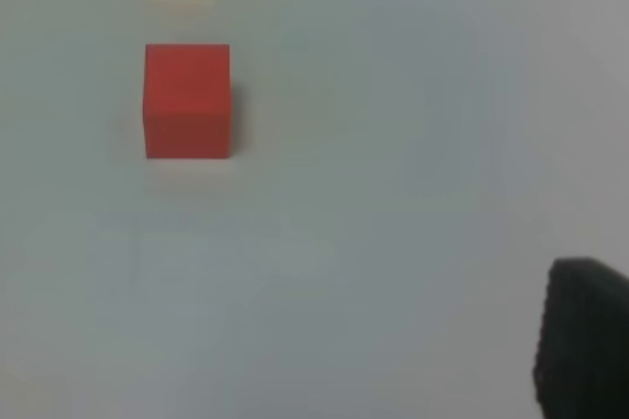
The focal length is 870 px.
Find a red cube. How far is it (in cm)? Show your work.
Location: (186, 77)
Edges: (186, 44), (186, 157)
Span in pixels = 157 - 44 = 113 px
True span ≈ 5.4 cm
Depth = focal length × true span / span in pixels = 870 × 5.4 / 113 = 41.6 cm
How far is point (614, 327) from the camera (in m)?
0.100
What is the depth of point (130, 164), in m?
0.415
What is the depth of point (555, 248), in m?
0.391
